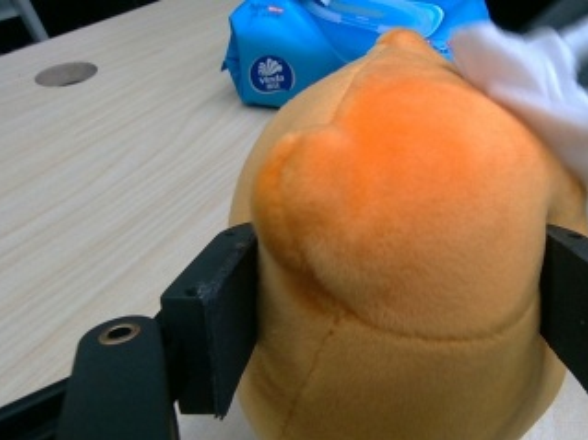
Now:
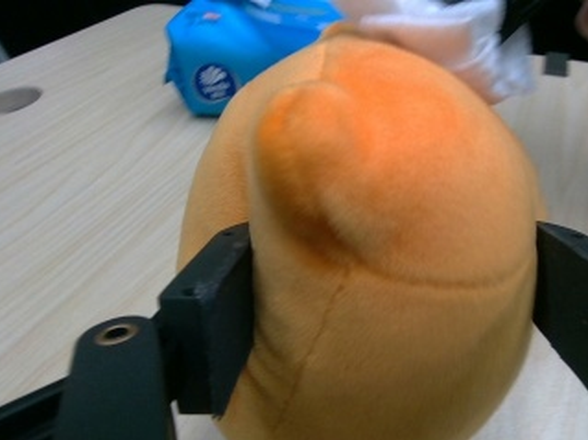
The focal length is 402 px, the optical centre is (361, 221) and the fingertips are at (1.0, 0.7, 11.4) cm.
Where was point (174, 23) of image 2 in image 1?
[237, 13]
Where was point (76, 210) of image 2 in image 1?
[133, 187]
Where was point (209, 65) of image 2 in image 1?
[267, 57]
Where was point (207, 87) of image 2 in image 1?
[263, 77]
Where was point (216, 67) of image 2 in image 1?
[274, 59]
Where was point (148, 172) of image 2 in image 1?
[202, 154]
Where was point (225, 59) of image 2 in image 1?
[284, 53]
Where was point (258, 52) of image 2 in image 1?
[318, 49]
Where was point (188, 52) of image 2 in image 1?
[249, 42]
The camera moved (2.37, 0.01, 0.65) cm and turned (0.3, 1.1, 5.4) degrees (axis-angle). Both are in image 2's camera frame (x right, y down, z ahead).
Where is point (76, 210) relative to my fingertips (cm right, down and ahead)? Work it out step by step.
Match in image 1: (133, 187)
Lens distortion: small
Corrected for the turn = (133, 187) rotated by (-0.3, -1.1, -5.4) degrees = (121, 211)
Parallax in x = 121 − 76 = 45 px
Pixels from centre = 121 − 361 = -240 px
Depth = (focal length × move right − pixels from centre × move ahead) ÷ parallax = (402 × 2.37 − (-240) × 0.65) ÷ 45 = (952.74 − (-156)) ÷ 45 = 1108.74 ÷ 45 = 24.6 cm
Right of the camera ≈ -17.6 cm
Down from the camera ≈ -0.7 cm
Offset = (right, down, depth) − fingertips = (-17.6, -0.7, 24.6) − (1.0, 0.7, 11.4) = (-18.6, -1.4, 13.2) cm
Between the fingers? no
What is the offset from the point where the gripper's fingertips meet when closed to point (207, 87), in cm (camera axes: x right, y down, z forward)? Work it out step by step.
Match in image 1: (263, 77)
Lens distortion: small
Corrected for the turn = (263, 77) rotated by (-0.3, -1.1, -5.4) degrees = (242, 89)
Parallax in x = 242 − 207 = 35 px
Pixels from centre = 242 − 361 = -119 px
Depth = (focal length × move right − pixels from centre × move ahead) ÷ parallax = (402 × 2.37 − (-119) × 0.65) ÷ 35 = (952.74 − (-77.35)) ÷ 35 = 1030.09 ÷ 35 = 29.4 cm
Right of the camera ≈ -11.4 cm
Down from the camera ≈ -9.9 cm
Offset = (right, down, depth) − fingertips = (-11.4, -9.9, 29.4) − (1.0, 0.7, 11.4) = (-12.4, -10.6, 18.0) cm
Between the fingers? no
